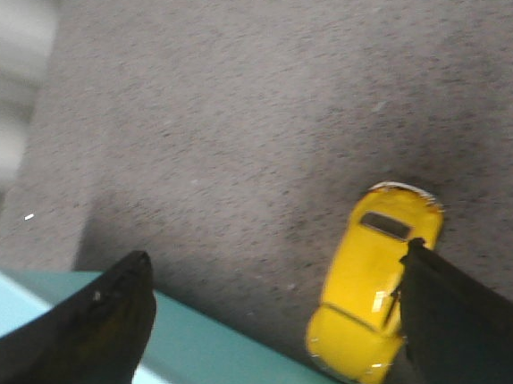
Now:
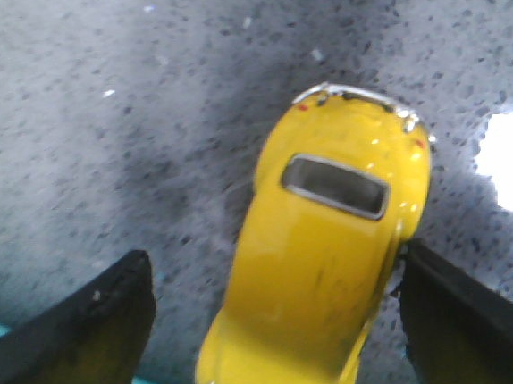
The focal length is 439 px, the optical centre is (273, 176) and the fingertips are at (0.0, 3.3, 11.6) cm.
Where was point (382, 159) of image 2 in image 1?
[411, 215]
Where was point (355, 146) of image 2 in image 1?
[398, 209]
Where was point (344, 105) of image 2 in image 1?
[395, 191]
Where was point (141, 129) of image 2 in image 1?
[291, 203]
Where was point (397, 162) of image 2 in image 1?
[419, 218]
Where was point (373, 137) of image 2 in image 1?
[408, 205]
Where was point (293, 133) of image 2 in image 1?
[367, 199]
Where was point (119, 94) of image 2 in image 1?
[282, 184]
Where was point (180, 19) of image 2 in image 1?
[318, 148]
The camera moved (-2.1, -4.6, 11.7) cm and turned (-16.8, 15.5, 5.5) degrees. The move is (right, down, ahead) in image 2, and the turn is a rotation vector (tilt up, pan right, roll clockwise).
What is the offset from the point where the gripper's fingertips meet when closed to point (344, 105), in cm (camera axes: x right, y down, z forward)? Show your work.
Match in image 1: (395, 191)
Lens distortion: small
With the camera's turn undone = (395, 191) rotated by (16.8, -15.5, -5.5) degrees = (269, 55)
Parallax in x = 269 − 344 = -75 px
Pixels from centre = 269 − 273 = -4 px
Depth = (focal length × move right − pixels from centre × move ahead) ÷ parallax = (439 × (-2.1) − (-4) × 11.7) ÷ (-75) = (-921.9 − (-46.8)) ÷ (-75) = -875.1 ÷ (-75) = 11.7 cm
Right of the camera = (x − centre x) × depth ÷ focal length = (344 − 273) × 11.7 ÷ 439 = 1.9 cm
Down from the camera = (y − centre y) × depth ÷ focal length = (105 − 176) × 11.7 ÷ 439 = -1.9 cm
Offset = (right, down, depth) − fingertips = (1.9, -1.9, 11.7) − (0.0, 3.3, 11.6) = (1.9, -5.2, 0.1) cm
Between the fingers? no
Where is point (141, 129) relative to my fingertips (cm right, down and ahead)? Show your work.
Match in image 1: (291, 203)
Lens distortion: small
With the camera's turn undone = (291, 203) rotated by (16.8, -15.5, -5.5) degrees = (165, 75)
Parallax in y = 75 − 129 = -54 px
Pixels from centre = 75 − 176 = -101 px
Depth = (focal length × move down − pixels from centre × move ahead) ÷ parallax = (439 × (-4.6) − (-101) × 11.7) ÷ (-54) = (-2019.4 − (-1181.7)) ÷ (-54) = -837.7 ÷ (-54) = 15.5 cm
Right of the camera = (x − centre x) × depth ÷ focal length = (141 − 273) × 15.5 ÷ 439 = -4.7 cm
Down from the camera = (y − centre y) × depth ÷ focal length = (129 − 176) × 15.5 ÷ 439 = -1.7 cm
Offset = (right, down, depth) − fingertips = (-4.7, -1.7, 15.5) − (0.0, 3.3, 11.6) = (-4.7, -5.0, 3.9) cm
Between the fingers? no
